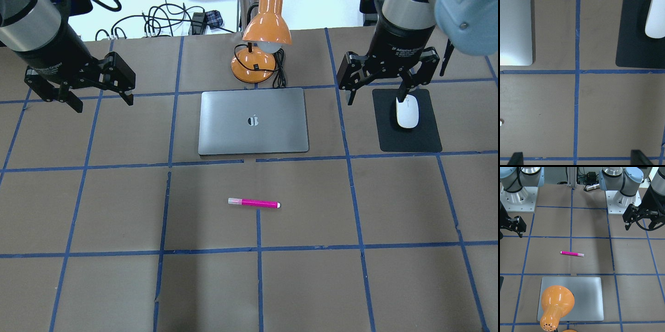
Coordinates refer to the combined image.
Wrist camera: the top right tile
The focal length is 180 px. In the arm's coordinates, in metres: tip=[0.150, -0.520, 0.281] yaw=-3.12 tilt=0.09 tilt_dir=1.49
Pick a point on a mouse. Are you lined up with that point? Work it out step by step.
Mouse: at (662, 19)
Spot straight below the gripper: (568, 93)
Offset right in the picture ≈ 0.209 m
Offset up in the picture ≈ 0.169 m
Picture right, in the arm's axes = (cos(yaw), sin(yaw)) = (cos(-3.12), sin(-3.12)) = (-1.000, -0.022)
Picture up, in the arm's axes = (-sin(yaw), cos(yaw)) = (0.022, -1.000)
Move = offset right * picture right + offset up * picture up = 0.209 * (-1.000, -0.022) + 0.169 * (0.022, -1.000) = (-0.205, -0.174) m
New position = tip + move = (0.150, -0.520) + (-0.205, -0.174) = (-0.055, -0.694) m
Distance to move = sqrt((-0.205)^2 + (-0.174)^2) = 0.269 m
Lined up (within 0.02 m)? 0.269 >= 0.02, so no
